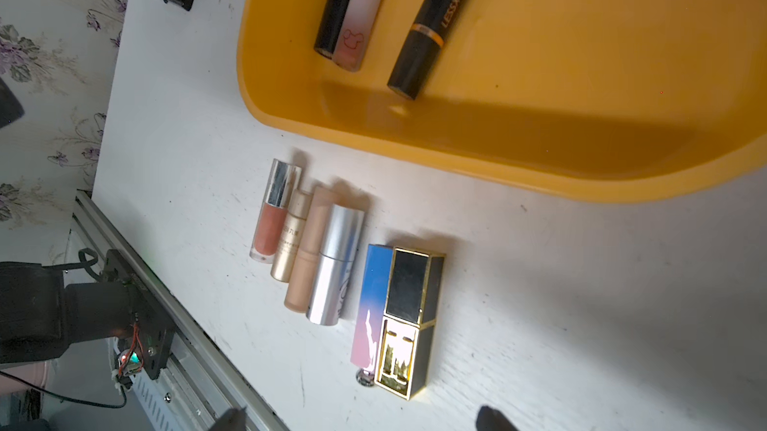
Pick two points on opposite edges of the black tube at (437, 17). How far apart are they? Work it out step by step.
Real span ≈ 2.0 cm
Opposite edges: (419, 9), (452, 25)
Apparent span = √((452 − 419)² + (25 − 9)²) = 37 px
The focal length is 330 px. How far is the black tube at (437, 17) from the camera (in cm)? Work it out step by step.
Depth = focal length × real span / apparent span = 330 × 2.0 / 37 = 17.8 cm
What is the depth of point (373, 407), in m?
0.212
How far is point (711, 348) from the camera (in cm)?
12.5
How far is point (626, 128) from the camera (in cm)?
14.1
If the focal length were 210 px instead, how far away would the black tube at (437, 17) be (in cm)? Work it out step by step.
Depth = focal length × real span / apparent span = 210 × 2.0 / 37 = 11.4 cm
